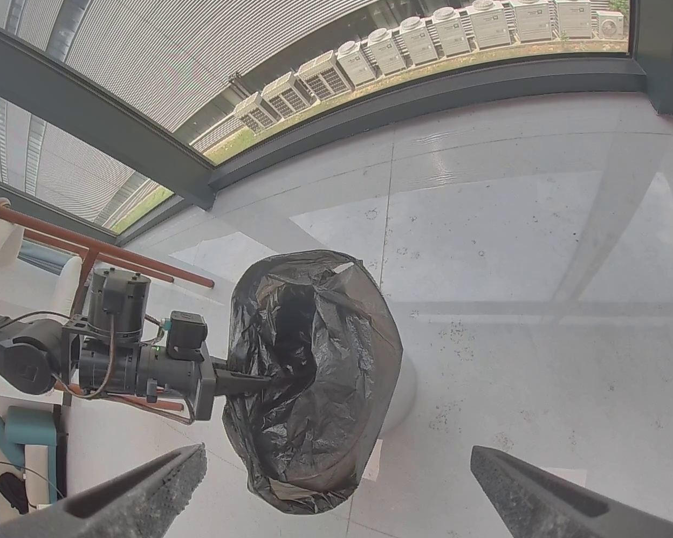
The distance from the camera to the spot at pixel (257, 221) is 34.3 inches.
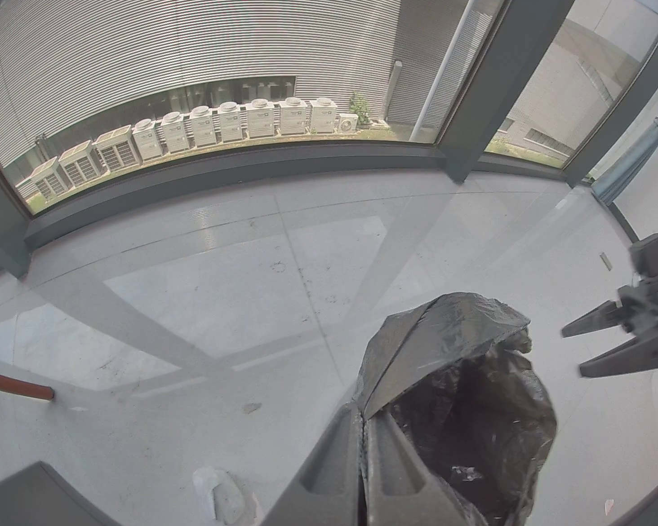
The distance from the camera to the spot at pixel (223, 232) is 20.3 inches.
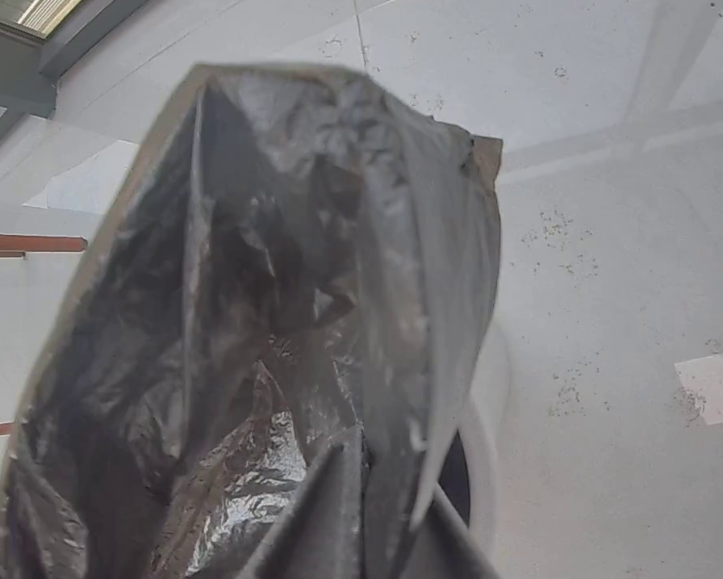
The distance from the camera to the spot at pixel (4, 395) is 37.8 inches.
